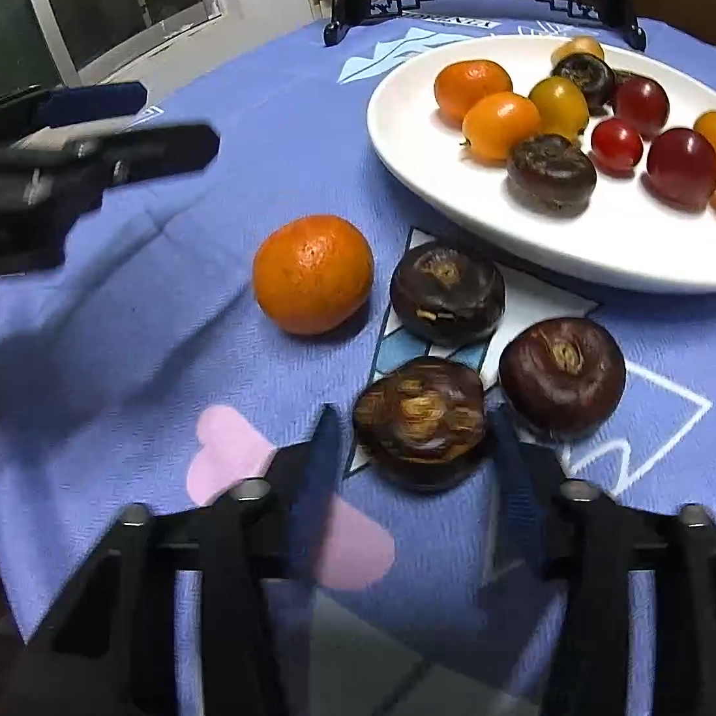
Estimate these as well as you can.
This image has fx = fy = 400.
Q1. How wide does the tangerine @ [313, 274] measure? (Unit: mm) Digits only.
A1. 44

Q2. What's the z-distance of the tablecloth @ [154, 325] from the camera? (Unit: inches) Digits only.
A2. 6

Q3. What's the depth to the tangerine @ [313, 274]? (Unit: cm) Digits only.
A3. 13

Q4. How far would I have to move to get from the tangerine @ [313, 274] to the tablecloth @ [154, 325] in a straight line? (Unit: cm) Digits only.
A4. 10

